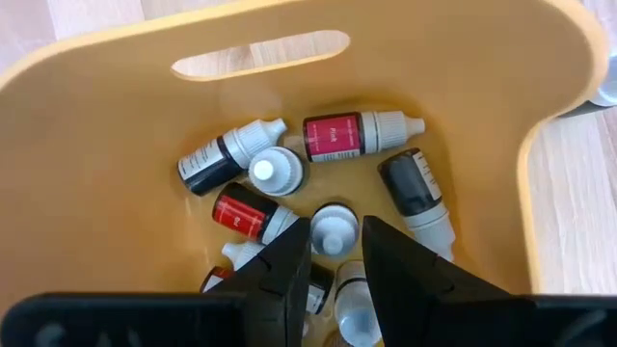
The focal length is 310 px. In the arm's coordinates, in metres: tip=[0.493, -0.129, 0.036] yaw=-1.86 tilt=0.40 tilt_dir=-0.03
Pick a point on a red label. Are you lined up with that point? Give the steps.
Red label: pixel (249, 212)
Going straight down, the gripper lands at: (340, 231)
Offset right in the image: about -0.037 m
Offset up in the image: about 0.006 m
Image right, in the arm's axes = (cos(yaw), sin(yaw)) = (cos(-1.86), sin(-1.86)) = (-0.285, -0.958)
Image up, in the arm's axes = (-sin(yaw), cos(yaw)) = (0.958, -0.285)
Move = offset right * image right + offset up * image up = -0.037 * (-0.285, -0.958) + 0.006 * (0.958, -0.285) = (0.016, 0.034) m
Target = tip + move = (0.493, -0.129) + (0.016, 0.034) = (0.509, -0.095) m
Length of the move = sqrt(0.016^2 + 0.034^2) = 0.038 m
Lined up (within 0.02 m)? 0.038 >= 0.02, so no
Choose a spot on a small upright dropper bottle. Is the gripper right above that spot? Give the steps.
Small upright dropper bottle: pixel (333, 229)
Going straight down, the gripper lands at: (340, 231)
Offset right in the image: about -0.002 m
Offset up in the image: about 0.000 m
Image right, in the arm's axes = (cos(yaw), sin(yaw)) = (cos(-1.86), sin(-1.86)) = (-0.285, -0.958)
Image up, in the arm's axes = (-sin(yaw), cos(yaw)) = (0.958, -0.285)
Move = offset right * image right + offset up * image up = -0.002 * (-0.285, -0.958) + 0.000 * (0.958, -0.285) = (0.001, 0.002) m
Target = tip + move = (0.493, -0.129) + (0.001, 0.002) = (0.494, -0.127) m
Length of the move = sqrt(0.001^2 + 0.002^2) = 0.002 m
Lined up (within 0.02 m)? 0.002 < 0.02, so yes
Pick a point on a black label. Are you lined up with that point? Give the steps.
Black label: pixel (225, 157)
Going straight down, the gripper lands at: (340, 231)
Offset right in the image: about -0.047 m
Offset up in the image: about 0.028 m
Image right, in the arm's axes = (cos(yaw), sin(yaw)) = (cos(-1.86), sin(-1.86)) = (-0.285, -0.958)
Image up, in the arm's axes = (-sin(yaw), cos(yaw)) = (0.958, -0.285)
Move = offset right * image right + offset up * image up = -0.047 * (-0.285, -0.958) + 0.028 * (0.958, -0.285) = (0.040, 0.037) m
Target = tip + move = (0.493, -0.129) + (0.040, 0.037) = (0.533, -0.092) m
Length of the move = sqrt(0.040^2 + 0.037^2) = 0.054 m
Lined up (within 0.02 m)? 0.054 >= 0.02, so no
